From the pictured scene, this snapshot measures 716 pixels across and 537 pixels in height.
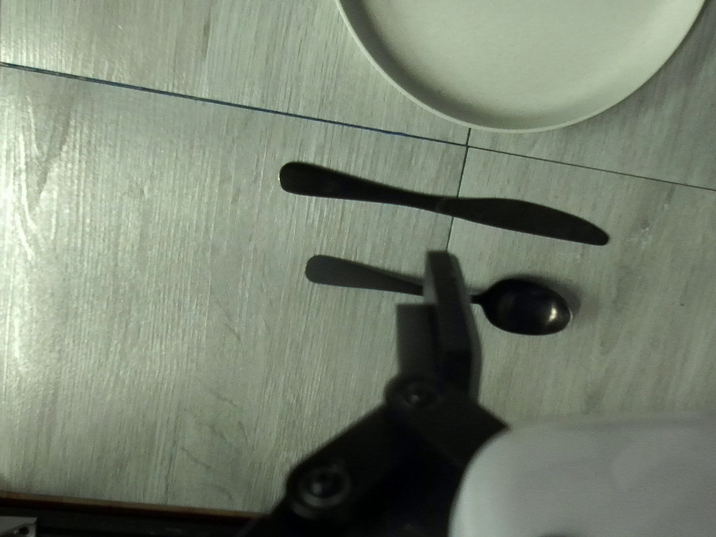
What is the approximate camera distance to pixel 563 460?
7.7 centimetres

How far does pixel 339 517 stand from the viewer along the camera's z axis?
9.6cm

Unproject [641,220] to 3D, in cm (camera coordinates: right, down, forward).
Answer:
(20.7, -3.5, 44.4)

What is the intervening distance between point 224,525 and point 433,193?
29.5 cm

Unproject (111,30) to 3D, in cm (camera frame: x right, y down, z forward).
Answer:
(-15.2, -14.8, 39.1)

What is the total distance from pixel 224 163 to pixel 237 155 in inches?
0.41

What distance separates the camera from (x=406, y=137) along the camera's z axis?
1.376ft

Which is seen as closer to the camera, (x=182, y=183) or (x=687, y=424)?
(x=687, y=424)

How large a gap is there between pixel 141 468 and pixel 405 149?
1.001 ft

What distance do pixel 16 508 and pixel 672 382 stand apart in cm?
50.5

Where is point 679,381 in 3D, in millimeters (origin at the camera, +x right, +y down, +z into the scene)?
(254, 89, 480)

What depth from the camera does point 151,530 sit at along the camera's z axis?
1.533 feet

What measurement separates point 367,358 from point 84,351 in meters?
0.200

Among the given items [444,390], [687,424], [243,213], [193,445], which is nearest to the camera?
[687,424]

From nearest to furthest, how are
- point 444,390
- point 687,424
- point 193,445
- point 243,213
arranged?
point 687,424, point 444,390, point 243,213, point 193,445

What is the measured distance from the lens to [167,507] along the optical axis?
48.0 centimetres

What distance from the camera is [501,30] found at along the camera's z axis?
402mm

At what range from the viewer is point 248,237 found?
430 mm

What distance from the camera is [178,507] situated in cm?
48.1

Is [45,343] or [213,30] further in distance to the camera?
[45,343]

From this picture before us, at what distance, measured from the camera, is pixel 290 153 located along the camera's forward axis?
41.7 centimetres

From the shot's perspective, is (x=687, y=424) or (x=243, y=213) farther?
(x=243, y=213)

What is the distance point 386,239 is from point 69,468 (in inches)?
11.36
